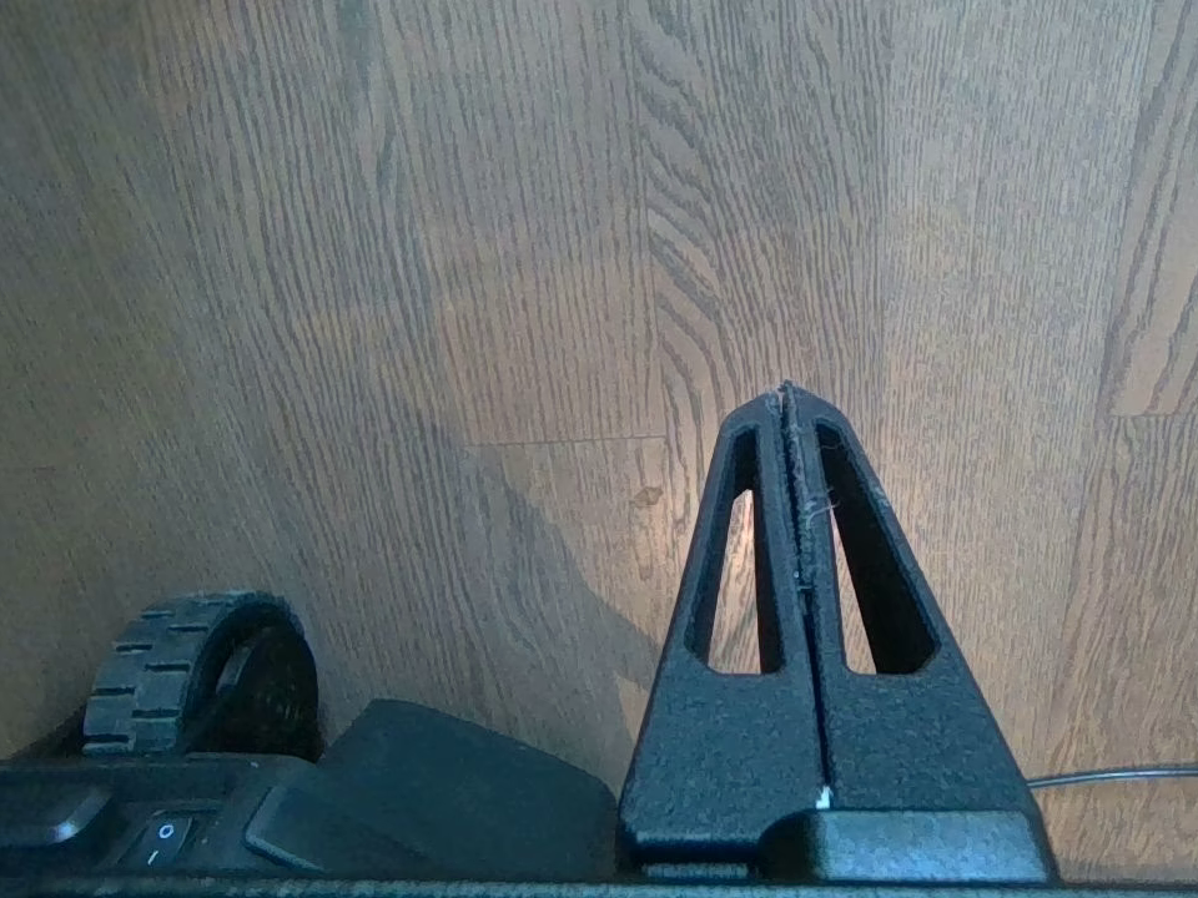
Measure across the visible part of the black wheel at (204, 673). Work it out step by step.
True span ≈ 12.2 cm
Edge pixels: (98, 672), (314, 675)
Span in the image = √((314 - 98)² + (675 - 672)²) = 216 px
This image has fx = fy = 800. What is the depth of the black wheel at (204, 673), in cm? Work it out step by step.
Depth = focal length × true span / span in the image = 800 × 12.2 / 216 = 45.2 cm
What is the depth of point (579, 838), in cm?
49.0
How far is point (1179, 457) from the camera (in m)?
0.469
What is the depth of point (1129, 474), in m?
0.474
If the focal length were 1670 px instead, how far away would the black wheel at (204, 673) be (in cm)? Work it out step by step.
Depth = focal length × true span / span in the image = 1670 × 12.2 / 216 = 94.3 cm
